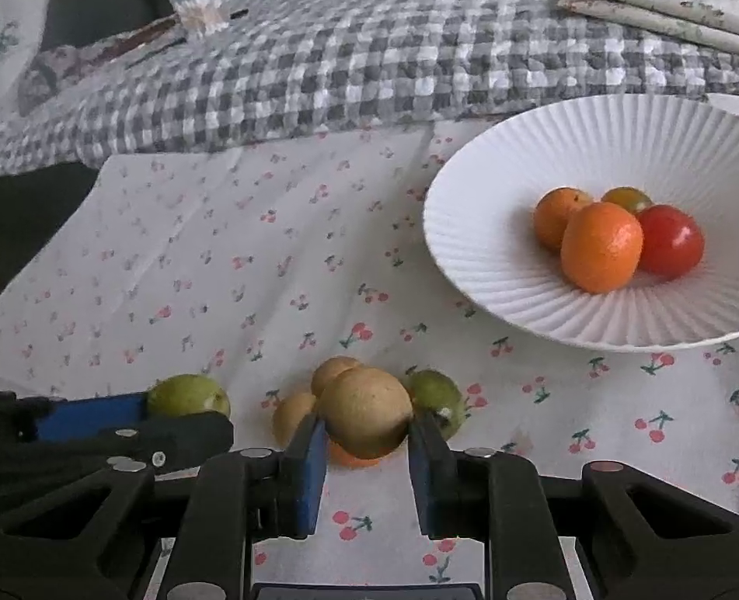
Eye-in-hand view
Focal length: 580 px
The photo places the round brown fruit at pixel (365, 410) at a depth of 5.5 inches.
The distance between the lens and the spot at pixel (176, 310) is 15.1 inches.
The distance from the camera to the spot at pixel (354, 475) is 9.8 inches.
